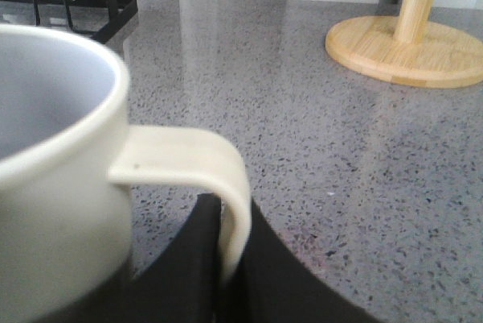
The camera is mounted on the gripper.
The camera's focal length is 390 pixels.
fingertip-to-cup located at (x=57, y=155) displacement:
Left 1.1 inches, then up 1.7 inches, then back 1.6 inches
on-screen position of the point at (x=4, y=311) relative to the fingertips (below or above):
Below
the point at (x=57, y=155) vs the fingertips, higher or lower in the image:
Higher
